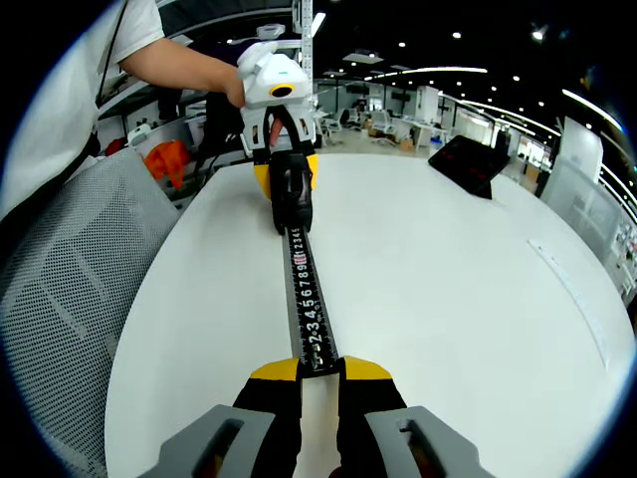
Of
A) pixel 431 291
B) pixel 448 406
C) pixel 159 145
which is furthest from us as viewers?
pixel 159 145

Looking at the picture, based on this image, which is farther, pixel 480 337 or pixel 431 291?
pixel 431 291

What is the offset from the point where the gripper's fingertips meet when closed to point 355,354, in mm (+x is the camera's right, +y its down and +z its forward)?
(20, 7, 6)

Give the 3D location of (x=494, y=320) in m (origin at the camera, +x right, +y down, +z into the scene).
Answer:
(0.162, 0.063, 0.140)

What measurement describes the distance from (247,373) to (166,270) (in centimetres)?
15.6

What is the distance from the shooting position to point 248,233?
24.1 centimetres

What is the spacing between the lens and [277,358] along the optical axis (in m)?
0.129

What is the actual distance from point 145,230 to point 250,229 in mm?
162

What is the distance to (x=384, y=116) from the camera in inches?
157.45

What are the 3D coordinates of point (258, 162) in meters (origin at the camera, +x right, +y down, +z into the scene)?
(-0.081, -0.118, 0.248)

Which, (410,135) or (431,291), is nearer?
(431,291)

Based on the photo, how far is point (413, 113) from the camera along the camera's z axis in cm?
431.0

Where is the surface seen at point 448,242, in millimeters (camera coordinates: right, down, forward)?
(159, -13, 228)

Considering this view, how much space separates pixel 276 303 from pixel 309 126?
8.84 inches

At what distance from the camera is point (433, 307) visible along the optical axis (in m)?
0.159

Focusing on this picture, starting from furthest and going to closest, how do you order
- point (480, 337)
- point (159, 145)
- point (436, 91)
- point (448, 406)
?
point (436, 91) > point (159, 145) > point (480, 337) > point (448, 406)

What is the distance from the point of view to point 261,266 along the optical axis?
198 mm

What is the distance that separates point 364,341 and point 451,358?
70 millimetres

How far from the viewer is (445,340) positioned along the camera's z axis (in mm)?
134

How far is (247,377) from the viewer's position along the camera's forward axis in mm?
116

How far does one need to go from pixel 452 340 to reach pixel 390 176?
1.150 feet

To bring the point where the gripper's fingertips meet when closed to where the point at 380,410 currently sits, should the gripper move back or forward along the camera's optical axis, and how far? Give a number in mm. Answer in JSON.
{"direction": "back", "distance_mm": 66}

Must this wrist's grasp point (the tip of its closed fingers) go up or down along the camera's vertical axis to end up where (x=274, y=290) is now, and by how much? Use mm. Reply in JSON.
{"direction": "up", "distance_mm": 30}

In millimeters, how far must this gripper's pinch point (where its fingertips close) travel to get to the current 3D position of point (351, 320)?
36

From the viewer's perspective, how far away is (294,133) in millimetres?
246

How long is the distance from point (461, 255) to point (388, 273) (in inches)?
4.16
